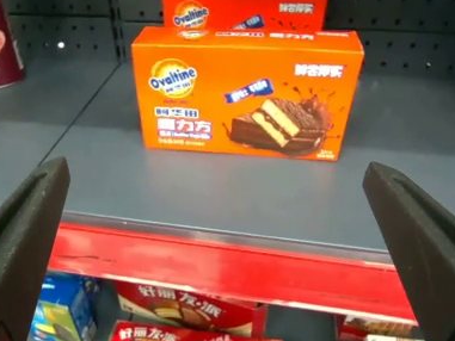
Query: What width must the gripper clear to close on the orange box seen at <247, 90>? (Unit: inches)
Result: 4.2 in
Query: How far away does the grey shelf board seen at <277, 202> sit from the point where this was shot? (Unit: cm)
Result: 31.3 cm
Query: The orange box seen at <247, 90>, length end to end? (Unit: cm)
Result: 17.9 cm
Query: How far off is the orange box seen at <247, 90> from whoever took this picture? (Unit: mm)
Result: 325 mm
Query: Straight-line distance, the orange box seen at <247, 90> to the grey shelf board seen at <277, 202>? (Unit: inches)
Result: 3.8 in
